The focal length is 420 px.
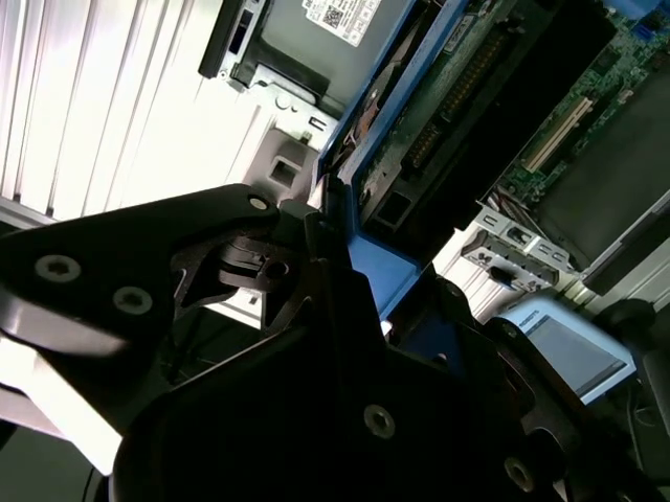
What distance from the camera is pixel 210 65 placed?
262 mm

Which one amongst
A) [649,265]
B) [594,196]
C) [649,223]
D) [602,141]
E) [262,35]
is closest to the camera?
[262,35]

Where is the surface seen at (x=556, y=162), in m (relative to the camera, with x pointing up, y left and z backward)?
(0.093, -0.239, -0.441)

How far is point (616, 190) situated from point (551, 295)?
0.723ft

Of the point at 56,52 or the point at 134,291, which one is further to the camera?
the point at 56,52

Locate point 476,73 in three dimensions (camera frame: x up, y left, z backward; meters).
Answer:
(0.046, -0.037, -0.107)

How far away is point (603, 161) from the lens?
401 mm

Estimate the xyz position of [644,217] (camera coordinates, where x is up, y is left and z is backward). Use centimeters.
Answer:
(2.4, -23.7, -31.2)

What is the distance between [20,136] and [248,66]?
361 mm

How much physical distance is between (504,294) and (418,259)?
48.2 centimetres

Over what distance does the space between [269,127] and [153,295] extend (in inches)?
16.10

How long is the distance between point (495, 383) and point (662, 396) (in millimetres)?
563

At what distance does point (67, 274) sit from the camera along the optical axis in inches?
2.65

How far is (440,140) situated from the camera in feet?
0.377

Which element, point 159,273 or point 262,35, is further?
point 262,35

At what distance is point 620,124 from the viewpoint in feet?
1.326

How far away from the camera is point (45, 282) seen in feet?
0.211

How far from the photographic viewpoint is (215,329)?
4.673ft

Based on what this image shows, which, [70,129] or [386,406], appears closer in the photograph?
[386,406]

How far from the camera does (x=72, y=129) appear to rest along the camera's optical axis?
0.459 metres

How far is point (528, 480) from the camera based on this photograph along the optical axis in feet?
0.238

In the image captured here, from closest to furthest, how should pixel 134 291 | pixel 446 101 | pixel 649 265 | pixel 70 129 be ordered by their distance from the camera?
pixel 134 291 < pixel 446 101 < pixel 70 129 < pixel 649 265

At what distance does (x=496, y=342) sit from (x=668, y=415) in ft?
1.749
